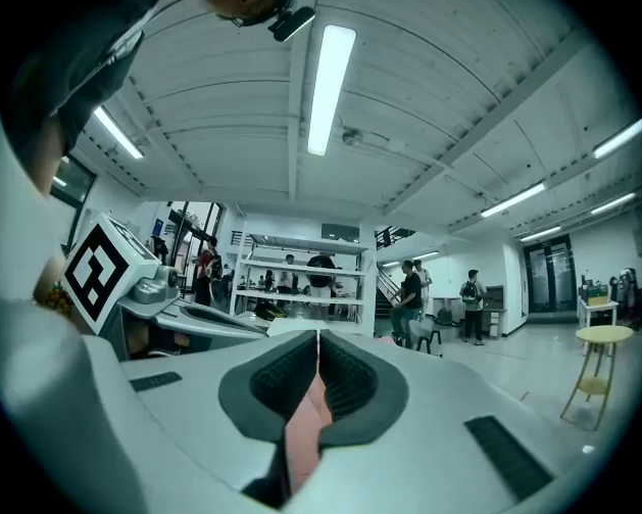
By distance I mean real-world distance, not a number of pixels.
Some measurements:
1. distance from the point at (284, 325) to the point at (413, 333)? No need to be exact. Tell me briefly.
roughly 1.7 m
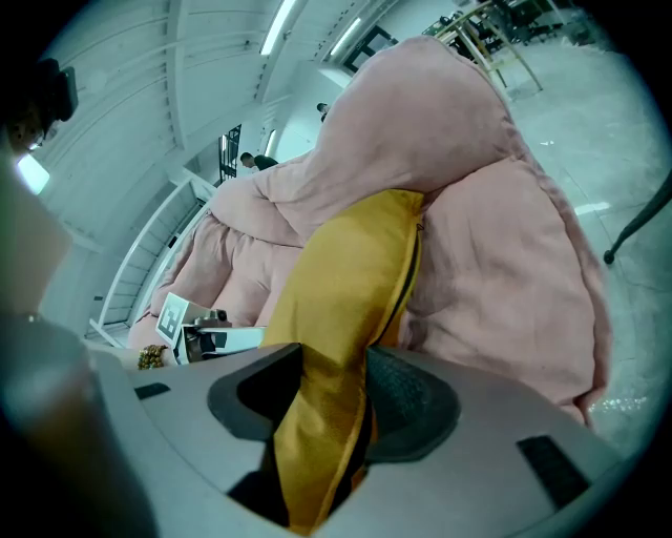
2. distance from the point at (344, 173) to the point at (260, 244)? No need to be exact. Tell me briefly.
roughly 0.3 m
